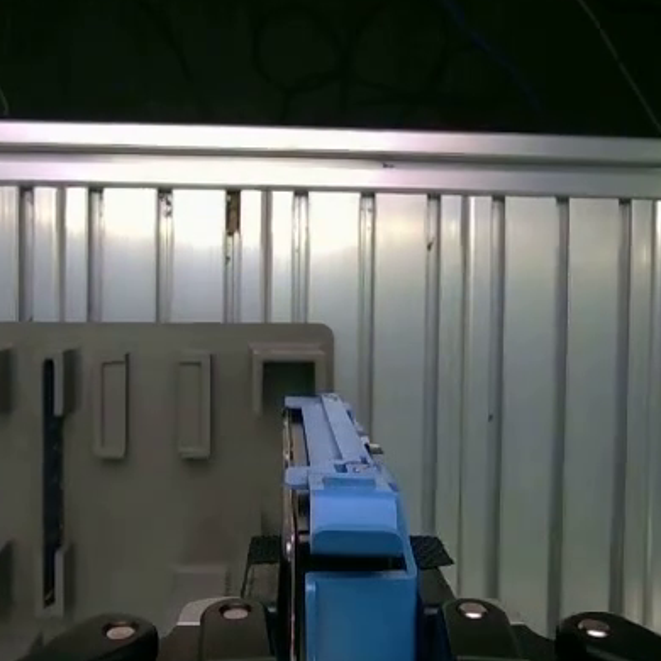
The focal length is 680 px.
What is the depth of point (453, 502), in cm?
40.8
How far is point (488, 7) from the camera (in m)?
1.243
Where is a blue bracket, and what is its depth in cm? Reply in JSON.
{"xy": [360, 605], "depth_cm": 12.7}
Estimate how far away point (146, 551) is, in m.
0.386
